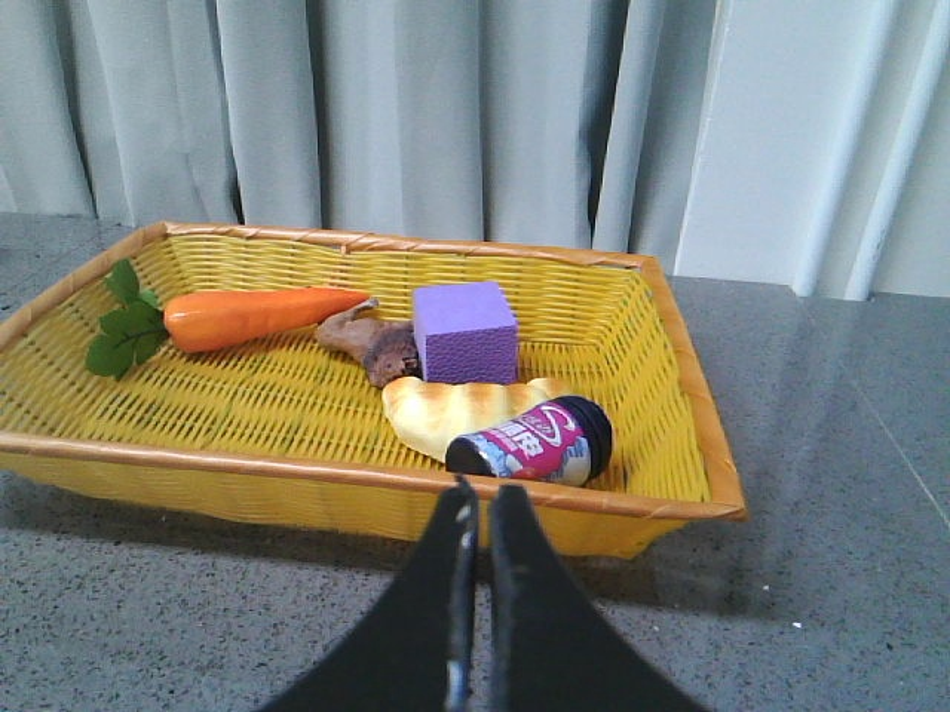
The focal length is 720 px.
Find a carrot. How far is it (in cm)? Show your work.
Pixel: (213, 319)
Edge pixels: (166, 328), (355, 290)
Apparent span = sqrt((355 - 166)^2 + (328 - 290)^2) = 193 px
True span: about 13.2 cm
Distance from the camera = focal length * true span / apparent span = 720 * 13.2 / 193 = 49.2 cm
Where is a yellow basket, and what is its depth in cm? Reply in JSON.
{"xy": [269, 430], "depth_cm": 44.2}
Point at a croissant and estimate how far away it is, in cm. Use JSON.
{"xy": [426, 414], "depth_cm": 41.4}
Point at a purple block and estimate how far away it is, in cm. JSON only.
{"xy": [463, 322], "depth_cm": 45.5}
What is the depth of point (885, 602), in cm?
36.1
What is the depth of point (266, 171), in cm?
69.4
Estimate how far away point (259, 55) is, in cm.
64.0
